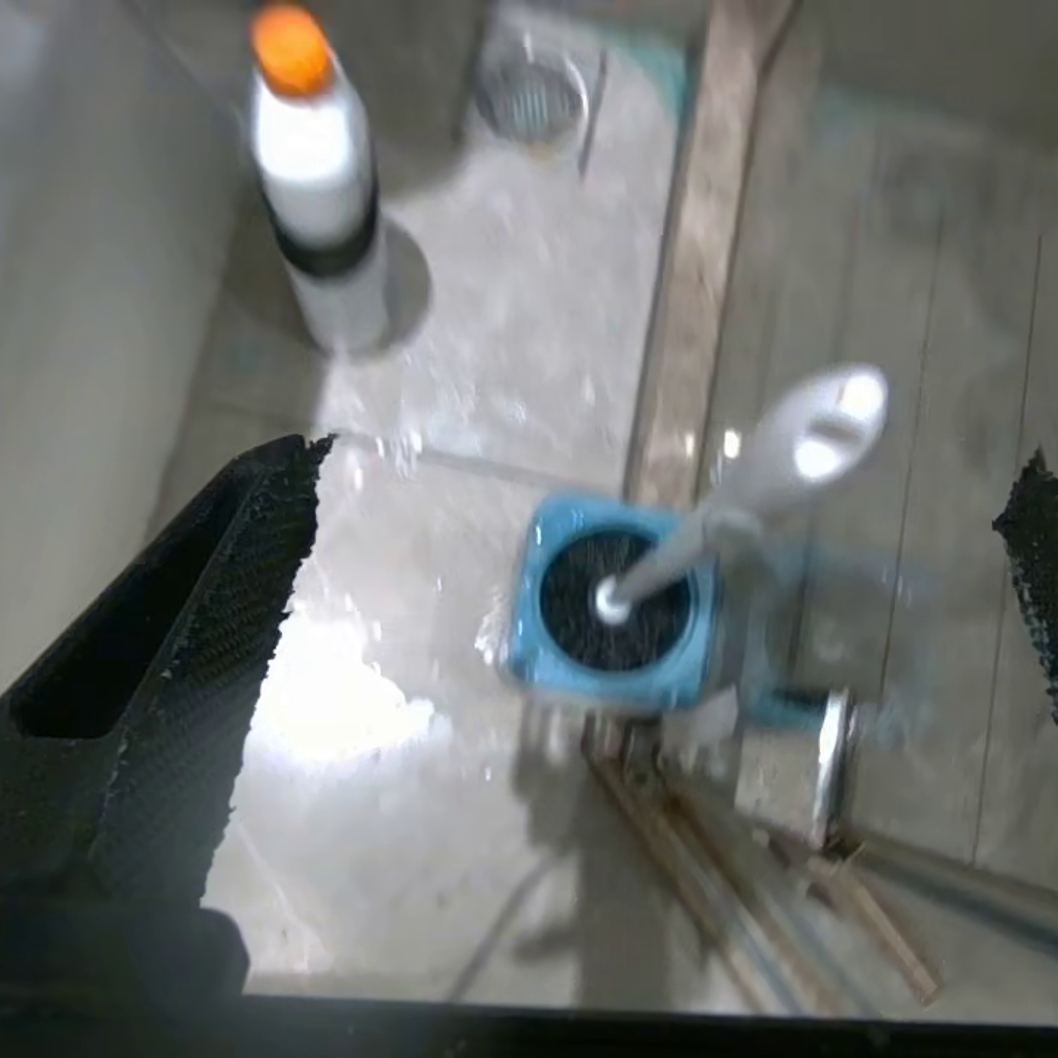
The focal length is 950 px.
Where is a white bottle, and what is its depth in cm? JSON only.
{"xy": [310, 134], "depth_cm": 43.7}
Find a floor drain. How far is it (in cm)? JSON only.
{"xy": [532, 100], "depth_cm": 71.5}
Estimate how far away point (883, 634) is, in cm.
66.4
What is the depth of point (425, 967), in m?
0.606
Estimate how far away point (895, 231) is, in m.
0.720
